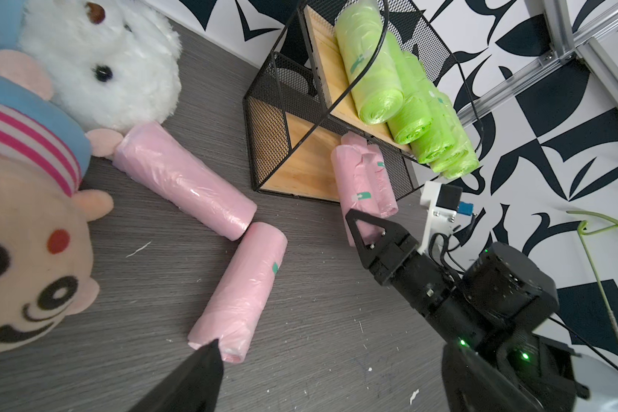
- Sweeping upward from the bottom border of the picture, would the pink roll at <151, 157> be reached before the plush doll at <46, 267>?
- no
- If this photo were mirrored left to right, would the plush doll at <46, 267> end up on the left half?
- no
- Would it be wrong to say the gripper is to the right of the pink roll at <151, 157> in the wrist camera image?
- no
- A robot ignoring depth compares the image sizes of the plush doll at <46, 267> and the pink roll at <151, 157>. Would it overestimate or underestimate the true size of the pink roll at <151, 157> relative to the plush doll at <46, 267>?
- underestimate
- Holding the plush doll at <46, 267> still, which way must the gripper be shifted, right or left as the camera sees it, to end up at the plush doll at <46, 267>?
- left
